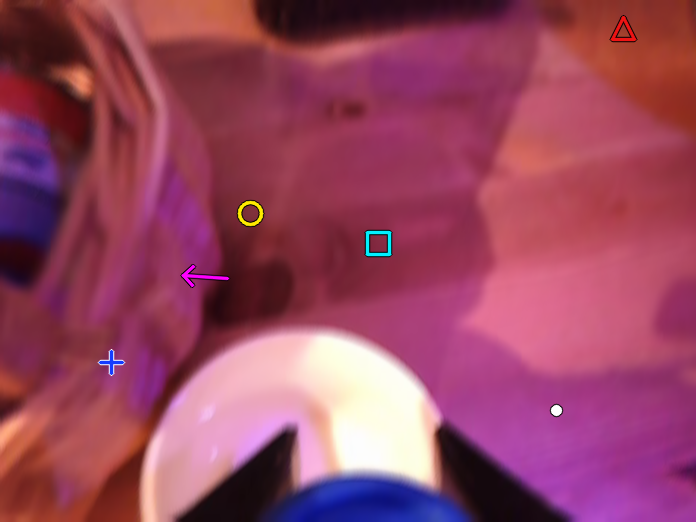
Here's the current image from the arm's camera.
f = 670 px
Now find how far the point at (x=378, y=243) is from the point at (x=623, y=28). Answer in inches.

7.1 inches.

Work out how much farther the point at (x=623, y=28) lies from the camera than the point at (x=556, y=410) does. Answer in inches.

3.6 inches.

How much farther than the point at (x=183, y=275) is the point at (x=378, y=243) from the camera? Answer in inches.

3.8 inches.

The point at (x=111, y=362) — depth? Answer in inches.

6.2 inches.

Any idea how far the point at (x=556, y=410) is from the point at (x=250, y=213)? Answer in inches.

6.0 inches.

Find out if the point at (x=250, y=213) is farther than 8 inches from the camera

Yes.

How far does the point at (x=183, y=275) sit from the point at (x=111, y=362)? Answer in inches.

1.7 inches.

